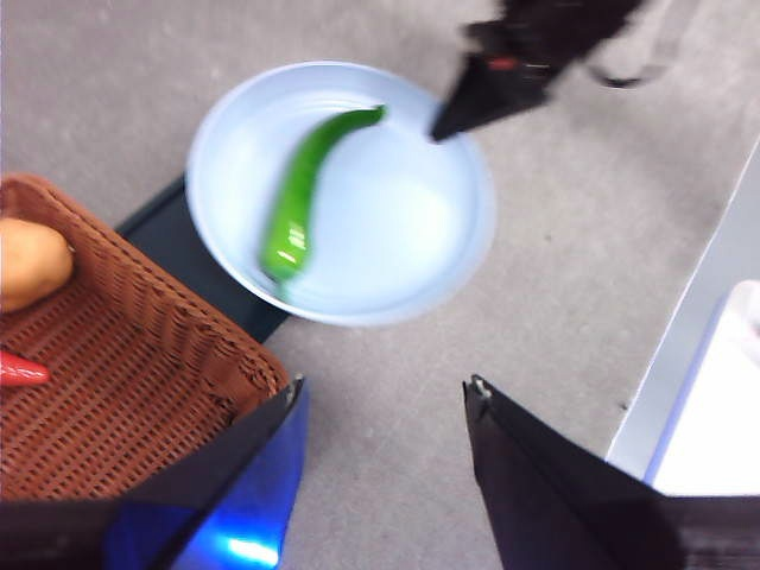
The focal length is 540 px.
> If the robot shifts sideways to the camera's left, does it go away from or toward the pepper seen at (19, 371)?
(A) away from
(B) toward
(B)
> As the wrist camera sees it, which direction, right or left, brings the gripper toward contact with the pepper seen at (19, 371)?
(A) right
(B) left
(B)
